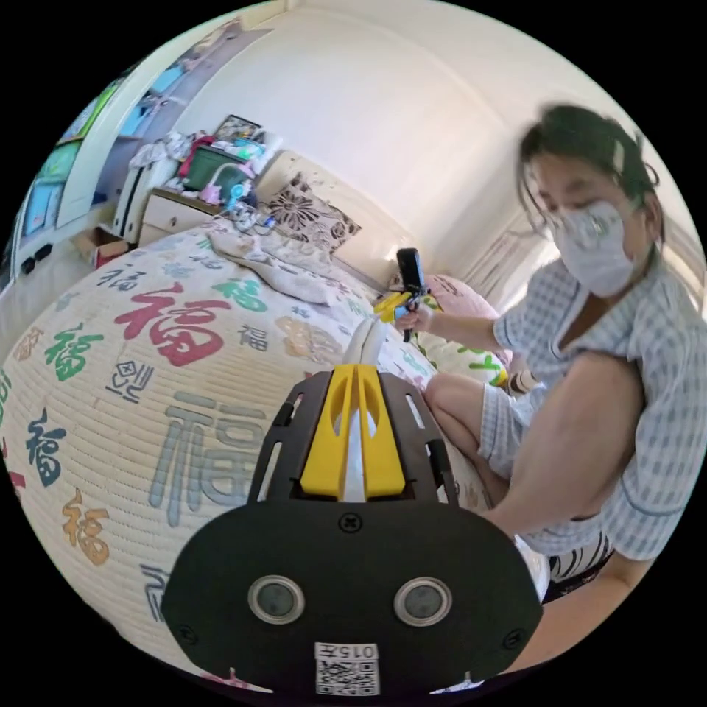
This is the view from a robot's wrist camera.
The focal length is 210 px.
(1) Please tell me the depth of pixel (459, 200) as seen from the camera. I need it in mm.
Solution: 1497 millimetres
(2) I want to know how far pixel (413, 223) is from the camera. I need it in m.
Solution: 1.58 metres
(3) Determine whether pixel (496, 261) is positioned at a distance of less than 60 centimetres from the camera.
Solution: no
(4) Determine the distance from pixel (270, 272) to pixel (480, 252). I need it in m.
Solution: 1.90 metres
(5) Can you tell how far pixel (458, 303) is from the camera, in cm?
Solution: 120 centimetres
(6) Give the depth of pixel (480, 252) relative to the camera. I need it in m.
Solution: 1.58 metres
